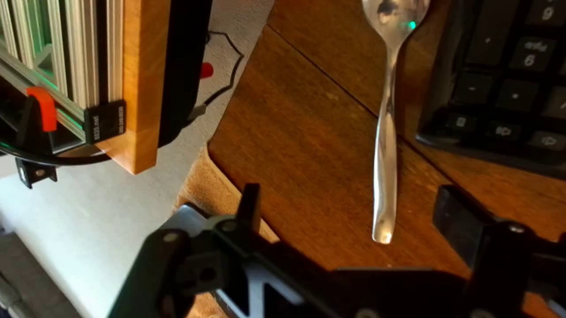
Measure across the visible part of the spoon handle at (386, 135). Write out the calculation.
True span ≈ 14.2 cm
Endpoints: (383, 243), (389, 48)
Span in pixels = sqrt((389 - 383)^2 + (243 - 48)^2) = 195 px
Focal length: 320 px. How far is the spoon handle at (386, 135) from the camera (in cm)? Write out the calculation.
Depth = focal length * true span / span in pixels = 320 * 14.2 / 195 = 23.3 cm
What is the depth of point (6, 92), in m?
0.368
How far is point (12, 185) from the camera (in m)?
3.333
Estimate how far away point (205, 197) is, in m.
0.333
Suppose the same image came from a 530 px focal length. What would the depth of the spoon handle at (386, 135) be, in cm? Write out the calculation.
Depth = focal length * true span / span in pixels = 530 * 14.2 / 195 = 38.6 cm
